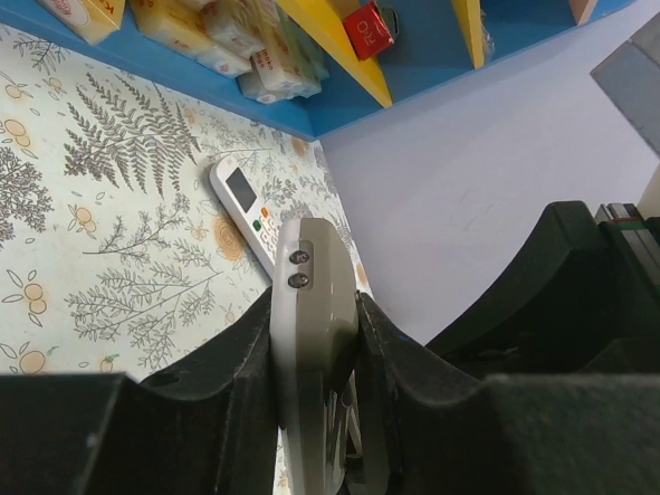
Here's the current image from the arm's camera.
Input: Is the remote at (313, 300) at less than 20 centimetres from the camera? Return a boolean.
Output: True
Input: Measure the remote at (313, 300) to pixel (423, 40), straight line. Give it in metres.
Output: About 0.616 metres.
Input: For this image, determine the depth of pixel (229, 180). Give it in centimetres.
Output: About 40.2 centimetres.
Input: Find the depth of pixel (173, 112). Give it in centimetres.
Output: About 38.7 centimetres.
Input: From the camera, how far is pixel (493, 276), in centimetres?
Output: About 74.6 centimetres.
